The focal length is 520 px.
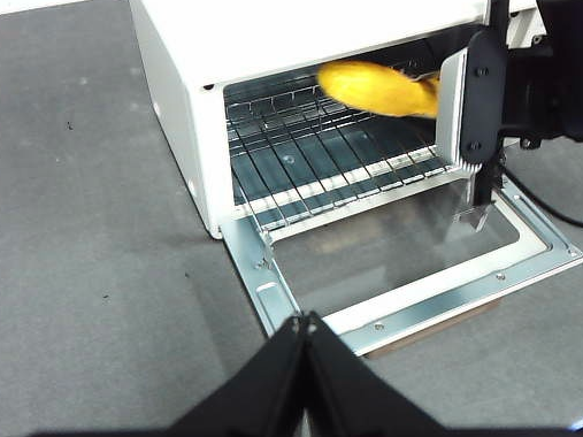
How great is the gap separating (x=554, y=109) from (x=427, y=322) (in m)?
0.187

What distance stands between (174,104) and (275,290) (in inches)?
6.81

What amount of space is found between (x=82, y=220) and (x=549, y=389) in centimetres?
45.6

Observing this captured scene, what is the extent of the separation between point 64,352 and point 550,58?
0.419 m

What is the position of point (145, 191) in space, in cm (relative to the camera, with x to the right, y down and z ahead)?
(-15.4, -2.9, 55.6)

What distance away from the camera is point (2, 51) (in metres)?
0.705

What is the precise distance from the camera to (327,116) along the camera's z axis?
55.7 cm

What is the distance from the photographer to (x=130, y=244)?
0.512m

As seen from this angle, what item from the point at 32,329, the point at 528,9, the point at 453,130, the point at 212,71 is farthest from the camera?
the point at 32,329

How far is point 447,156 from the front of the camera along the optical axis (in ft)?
1.067

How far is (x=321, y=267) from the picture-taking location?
0.502 m

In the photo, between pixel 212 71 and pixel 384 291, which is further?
pixel 384 291

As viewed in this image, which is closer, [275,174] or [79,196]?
[275,174]

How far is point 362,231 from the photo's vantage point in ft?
1.742

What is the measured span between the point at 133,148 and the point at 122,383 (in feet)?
0.899

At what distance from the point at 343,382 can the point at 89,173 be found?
1.756 feet

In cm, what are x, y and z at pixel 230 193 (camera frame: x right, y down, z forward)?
(-5.3, -2.2, 45.6)

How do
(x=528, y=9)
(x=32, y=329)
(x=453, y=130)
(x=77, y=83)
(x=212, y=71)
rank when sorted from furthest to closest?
(x=77, y=83) > (x=32, y=329) > (x=528, y=9) > (x=212, y=71) > (x=453, y=130)

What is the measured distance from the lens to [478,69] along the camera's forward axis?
30.3 cm

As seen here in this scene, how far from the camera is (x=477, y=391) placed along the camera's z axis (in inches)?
16.74

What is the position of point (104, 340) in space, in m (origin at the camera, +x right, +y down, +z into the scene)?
(-0.159, 0.104, 0.449)

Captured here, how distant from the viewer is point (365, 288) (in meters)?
0.486

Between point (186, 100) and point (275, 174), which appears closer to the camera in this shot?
point (186, 100)
